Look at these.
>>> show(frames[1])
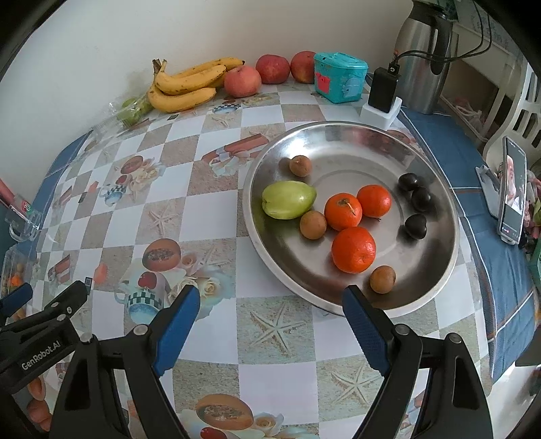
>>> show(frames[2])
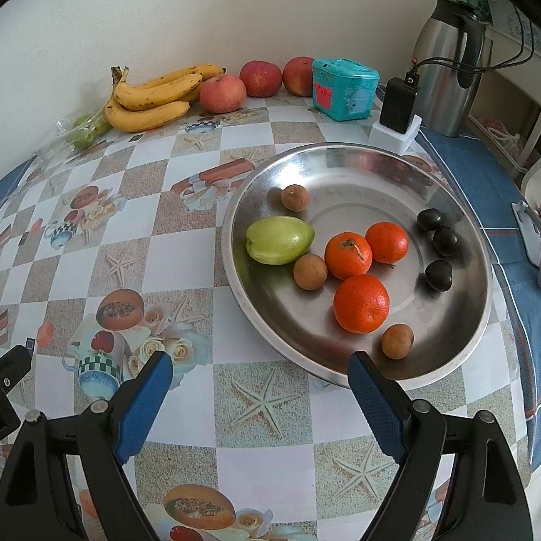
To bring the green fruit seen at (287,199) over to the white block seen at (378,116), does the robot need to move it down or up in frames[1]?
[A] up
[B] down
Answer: A
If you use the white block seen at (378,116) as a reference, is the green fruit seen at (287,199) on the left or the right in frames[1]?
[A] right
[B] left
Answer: B
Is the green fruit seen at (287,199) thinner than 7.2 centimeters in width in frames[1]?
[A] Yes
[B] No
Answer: A
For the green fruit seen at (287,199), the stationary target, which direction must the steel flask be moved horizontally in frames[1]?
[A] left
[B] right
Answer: A
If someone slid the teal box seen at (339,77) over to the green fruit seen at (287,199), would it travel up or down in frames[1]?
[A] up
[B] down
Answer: B
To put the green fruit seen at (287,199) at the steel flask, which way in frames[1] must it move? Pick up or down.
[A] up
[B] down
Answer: A
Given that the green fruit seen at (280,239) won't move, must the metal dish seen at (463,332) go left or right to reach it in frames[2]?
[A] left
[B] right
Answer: A
